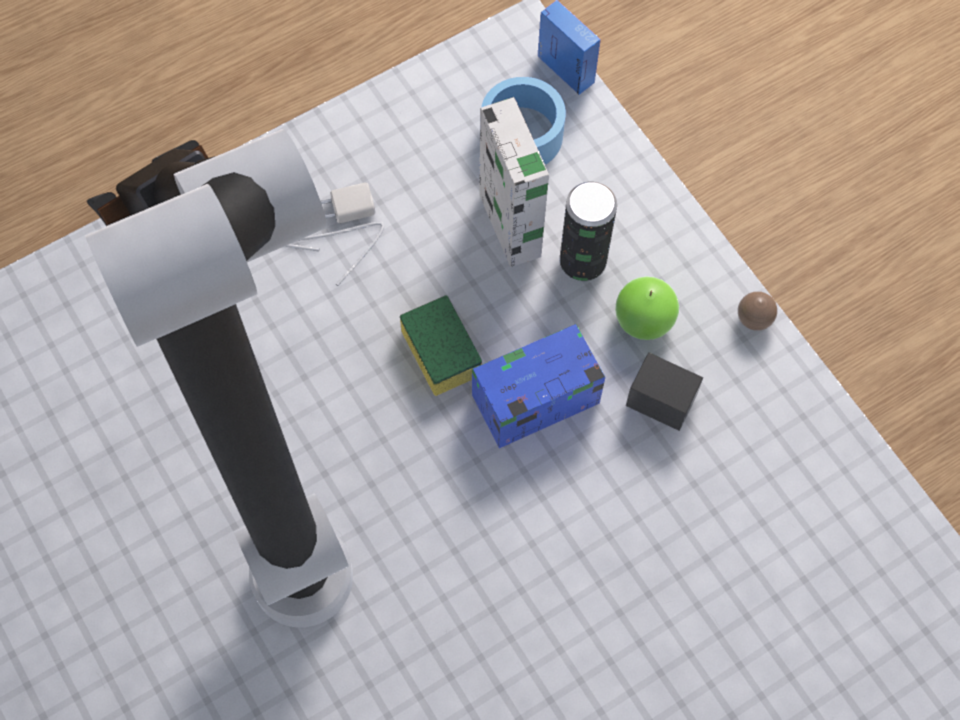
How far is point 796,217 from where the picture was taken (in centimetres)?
236.0

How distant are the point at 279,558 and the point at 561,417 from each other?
36.6cm

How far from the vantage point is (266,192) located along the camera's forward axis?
39.87 inches

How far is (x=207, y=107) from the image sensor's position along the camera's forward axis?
2.437m

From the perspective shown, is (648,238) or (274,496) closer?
(274,496)

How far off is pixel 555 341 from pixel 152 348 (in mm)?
440

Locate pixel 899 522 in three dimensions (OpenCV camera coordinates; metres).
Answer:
(0.434, 0.168, 1.509)

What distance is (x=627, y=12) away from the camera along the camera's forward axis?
2.519m

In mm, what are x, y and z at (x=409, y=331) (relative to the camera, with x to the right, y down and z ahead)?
(-75, -30, 1550)

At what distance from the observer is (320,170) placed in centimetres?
167.3

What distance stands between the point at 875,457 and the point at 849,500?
0.188 feet

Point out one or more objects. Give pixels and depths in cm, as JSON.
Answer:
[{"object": "box", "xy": [512, 181], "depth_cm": 146.4}, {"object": "can", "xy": [587, 230], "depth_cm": 150.7}]

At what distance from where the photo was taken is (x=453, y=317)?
155.6 centimetres

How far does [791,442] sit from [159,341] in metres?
0.788

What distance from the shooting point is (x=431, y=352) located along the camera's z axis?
1.540m

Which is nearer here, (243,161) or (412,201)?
(243,161)

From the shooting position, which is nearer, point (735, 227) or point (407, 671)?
point (407, 671)

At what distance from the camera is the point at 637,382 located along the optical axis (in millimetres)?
1514
